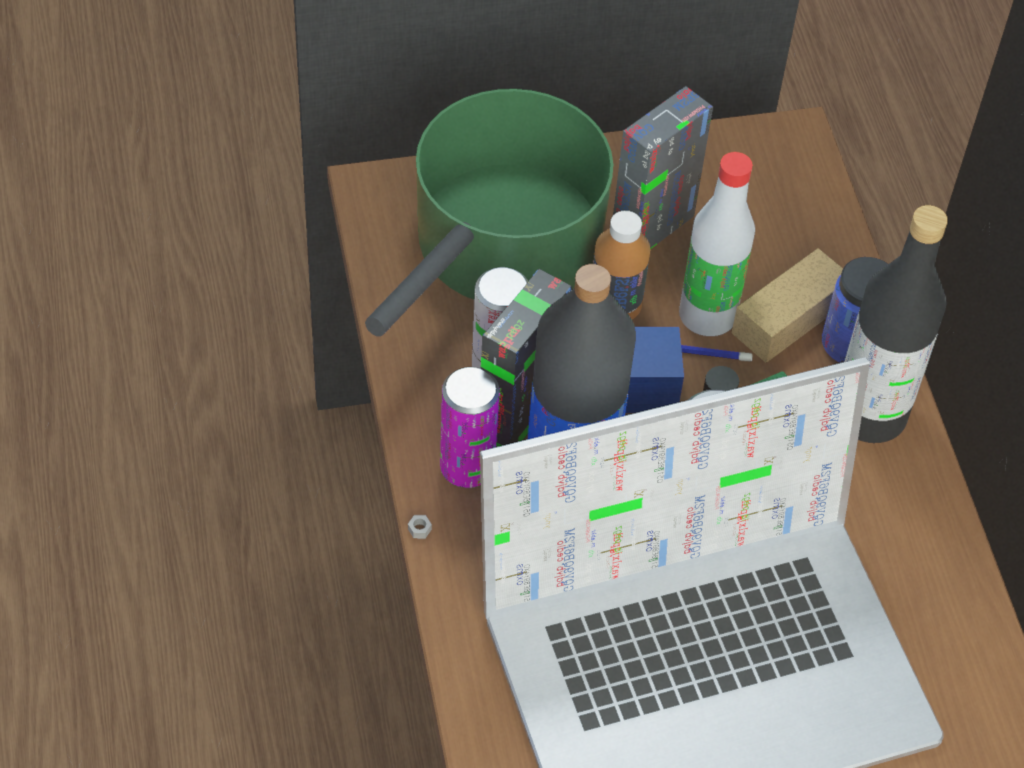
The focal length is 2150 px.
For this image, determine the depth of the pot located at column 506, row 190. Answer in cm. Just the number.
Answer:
230
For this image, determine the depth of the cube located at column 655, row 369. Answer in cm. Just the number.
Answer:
210
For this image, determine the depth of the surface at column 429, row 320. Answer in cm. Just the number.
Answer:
220
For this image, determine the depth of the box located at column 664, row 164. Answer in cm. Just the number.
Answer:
216
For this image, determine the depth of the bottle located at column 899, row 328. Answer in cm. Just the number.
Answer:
198
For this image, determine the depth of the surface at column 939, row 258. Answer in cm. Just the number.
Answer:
267
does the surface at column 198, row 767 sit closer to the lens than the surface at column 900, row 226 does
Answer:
Yes
